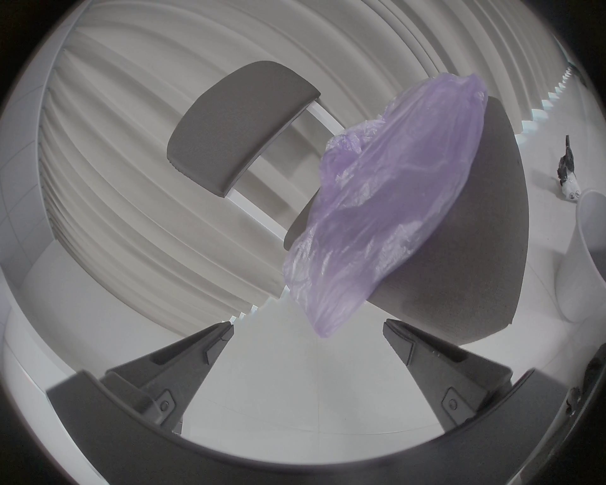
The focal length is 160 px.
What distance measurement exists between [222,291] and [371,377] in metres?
1.064

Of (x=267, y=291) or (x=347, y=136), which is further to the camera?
(x=267, y=291)

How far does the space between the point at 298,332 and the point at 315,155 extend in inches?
32.52

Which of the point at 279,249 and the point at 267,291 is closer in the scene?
the point at 279,249

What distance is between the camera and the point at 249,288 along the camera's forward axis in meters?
1.050

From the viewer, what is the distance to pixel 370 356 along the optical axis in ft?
1.541

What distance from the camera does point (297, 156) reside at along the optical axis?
1.790 feet

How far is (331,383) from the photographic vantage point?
0.492m

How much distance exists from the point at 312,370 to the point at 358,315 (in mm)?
308

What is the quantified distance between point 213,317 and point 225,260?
90.5 cm

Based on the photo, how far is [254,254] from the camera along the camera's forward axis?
83.5 cm

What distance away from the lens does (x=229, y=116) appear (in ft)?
0.974

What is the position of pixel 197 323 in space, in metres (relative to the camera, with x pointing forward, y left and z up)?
(1.517, 1.185, -0.898)

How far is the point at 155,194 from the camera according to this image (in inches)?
24.33

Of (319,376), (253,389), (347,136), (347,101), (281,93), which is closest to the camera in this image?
(347,136)

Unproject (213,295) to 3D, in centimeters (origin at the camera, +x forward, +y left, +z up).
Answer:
(111.9, 67.9, -39.5)

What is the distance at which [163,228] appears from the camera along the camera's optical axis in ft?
2.403

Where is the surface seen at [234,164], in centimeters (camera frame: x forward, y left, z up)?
(31.8, 15.0, 17.1)

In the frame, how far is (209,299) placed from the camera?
3.876 ft

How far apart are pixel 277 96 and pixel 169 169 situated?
1.869ft

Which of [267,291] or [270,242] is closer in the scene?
[270,242]

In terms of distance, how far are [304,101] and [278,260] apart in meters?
0.717

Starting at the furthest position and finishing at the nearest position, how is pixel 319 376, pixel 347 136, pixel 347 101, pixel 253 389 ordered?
pixel 253 389 → pixel 319 376 → pixel 347 101 → pixel 347 136
